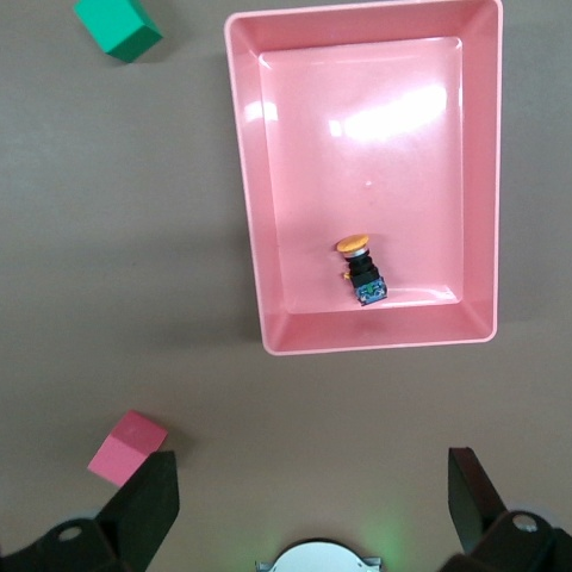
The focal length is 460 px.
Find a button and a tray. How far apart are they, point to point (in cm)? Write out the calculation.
Button: pixel (359, 268), depth: about 52.9 cm
Tray: pixel (252, 201), depth: about 44.6 cm
Offset across the image: about 12.3 cm
Depth offset = 52.9 - 44.6 = 8.3 cm
Total distance = sqrt(offset across the image^2 + depth offset^2) = sqrt(12.3^2 + 8.3^2) = 14.8 cm
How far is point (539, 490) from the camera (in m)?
0.65
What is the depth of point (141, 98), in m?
0.50
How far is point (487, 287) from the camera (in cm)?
47.6
